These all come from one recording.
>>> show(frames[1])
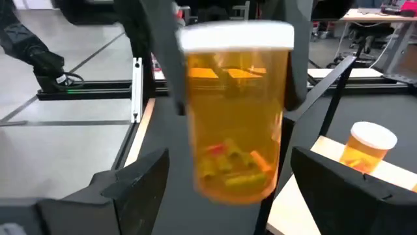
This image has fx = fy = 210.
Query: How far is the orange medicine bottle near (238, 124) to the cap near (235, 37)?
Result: 3.2 cm
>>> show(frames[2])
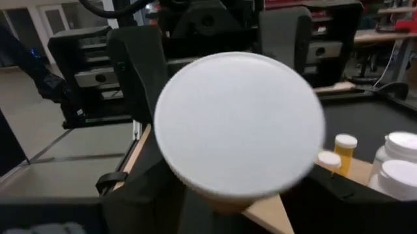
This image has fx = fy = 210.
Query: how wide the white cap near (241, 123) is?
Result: 4.6 cm
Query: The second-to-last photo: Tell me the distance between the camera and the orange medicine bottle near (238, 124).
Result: 8.3 cm
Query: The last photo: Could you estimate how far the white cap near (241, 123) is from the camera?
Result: 5.8 cm
